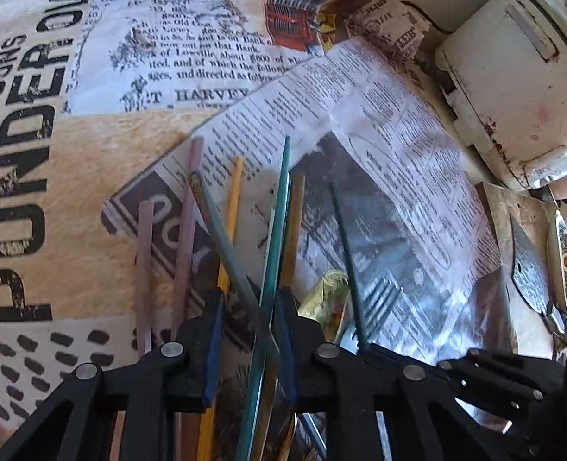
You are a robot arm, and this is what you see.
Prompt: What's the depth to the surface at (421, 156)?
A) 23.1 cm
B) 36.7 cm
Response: A)

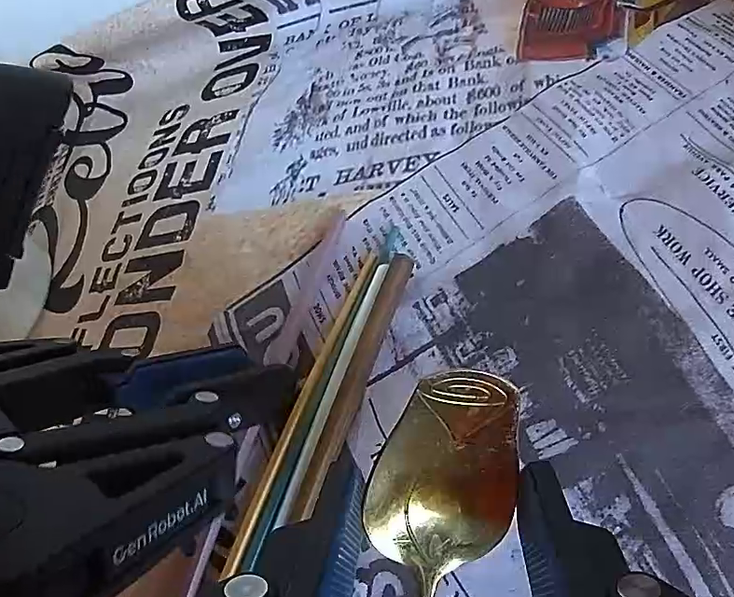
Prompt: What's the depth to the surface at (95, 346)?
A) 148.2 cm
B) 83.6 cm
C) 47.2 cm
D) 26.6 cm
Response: D)

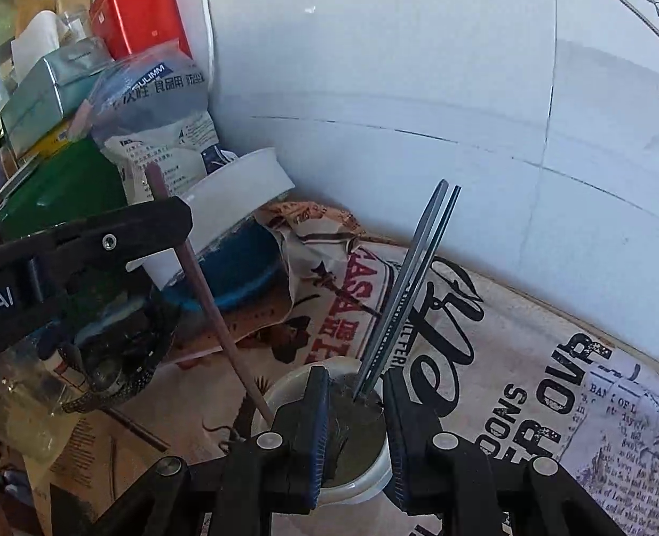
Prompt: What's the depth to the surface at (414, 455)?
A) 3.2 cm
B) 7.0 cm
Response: B)

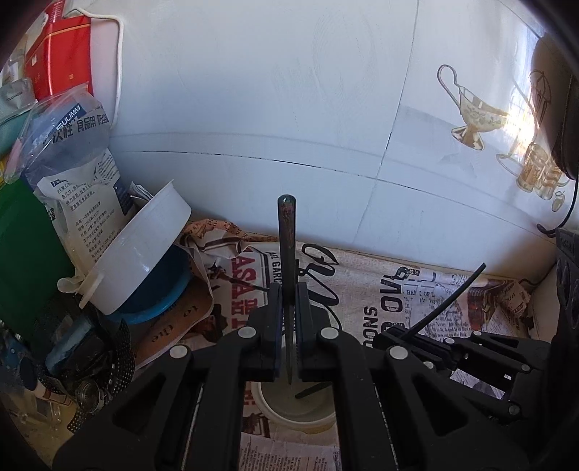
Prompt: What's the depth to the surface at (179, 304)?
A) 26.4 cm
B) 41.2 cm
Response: A)

